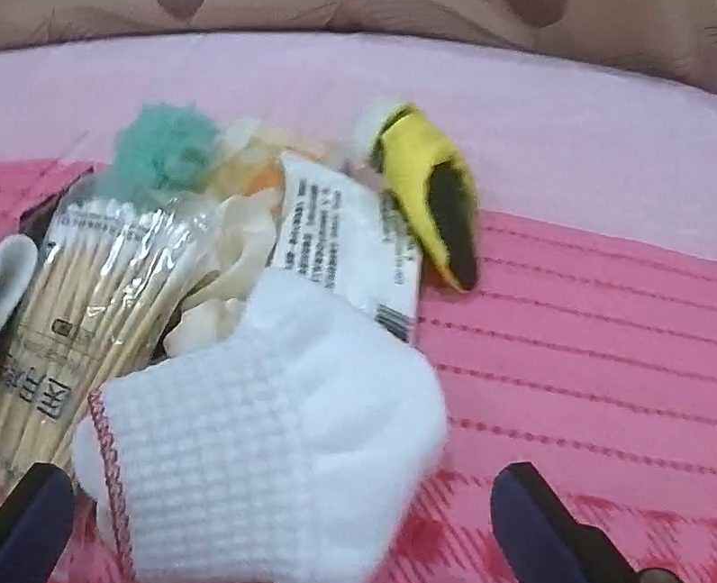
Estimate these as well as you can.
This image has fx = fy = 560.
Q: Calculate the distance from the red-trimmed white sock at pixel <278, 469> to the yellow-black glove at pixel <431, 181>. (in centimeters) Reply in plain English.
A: Around 12.3cm, point to point.
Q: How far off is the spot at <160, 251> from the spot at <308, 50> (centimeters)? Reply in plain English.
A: Close to 29.2cm.
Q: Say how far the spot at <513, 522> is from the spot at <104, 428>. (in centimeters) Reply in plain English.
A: Around 9.3cm.
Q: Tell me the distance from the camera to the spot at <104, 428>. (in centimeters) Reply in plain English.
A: The depth is 11.8cm.
